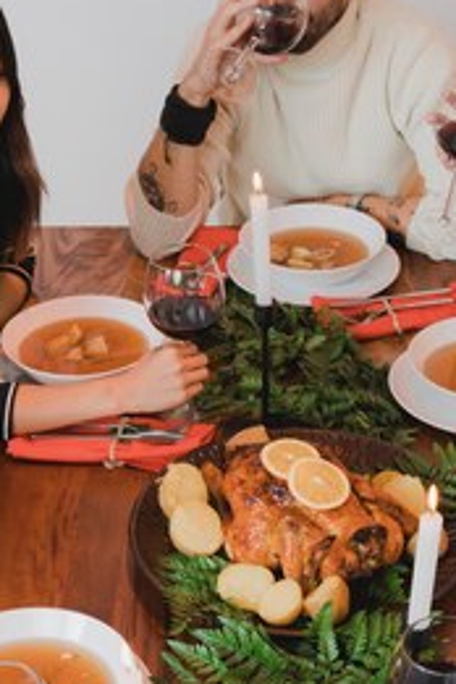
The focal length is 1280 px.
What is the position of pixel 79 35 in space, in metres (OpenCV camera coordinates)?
(-0.39, -0.81, 3.60)

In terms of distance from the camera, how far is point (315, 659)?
133 cm

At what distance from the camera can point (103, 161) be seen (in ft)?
12.5

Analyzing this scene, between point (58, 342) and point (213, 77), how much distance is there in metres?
0.62

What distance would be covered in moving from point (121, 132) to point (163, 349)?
2.01m

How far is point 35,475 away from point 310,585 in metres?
0.50

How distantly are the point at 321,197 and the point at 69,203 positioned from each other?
1456 mm

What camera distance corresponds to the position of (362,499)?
57.6 inches

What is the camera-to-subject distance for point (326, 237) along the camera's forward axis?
2290 millimetres

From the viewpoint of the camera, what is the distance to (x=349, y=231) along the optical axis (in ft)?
7.51

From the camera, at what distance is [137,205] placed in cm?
233

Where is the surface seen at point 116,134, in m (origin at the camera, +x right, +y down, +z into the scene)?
(-0.31, -0.57, 3.75)

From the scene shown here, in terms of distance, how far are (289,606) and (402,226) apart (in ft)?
3.66

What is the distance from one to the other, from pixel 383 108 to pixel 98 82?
4.19ft

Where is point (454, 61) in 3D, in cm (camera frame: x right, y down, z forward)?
(44, -54, 258)

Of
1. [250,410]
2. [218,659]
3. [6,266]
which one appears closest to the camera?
[218,659]

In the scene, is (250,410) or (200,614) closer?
(200,614)

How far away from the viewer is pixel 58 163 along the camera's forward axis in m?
3.82

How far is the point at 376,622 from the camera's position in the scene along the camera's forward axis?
53.0 inches

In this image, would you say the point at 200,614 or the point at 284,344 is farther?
the point at 284,344

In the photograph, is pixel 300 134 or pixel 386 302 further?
pixel 300 134

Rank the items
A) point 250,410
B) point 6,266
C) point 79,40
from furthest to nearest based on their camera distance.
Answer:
1. point 79,40
2. point 6,266
3. point 250,410

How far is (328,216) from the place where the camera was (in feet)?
7.60
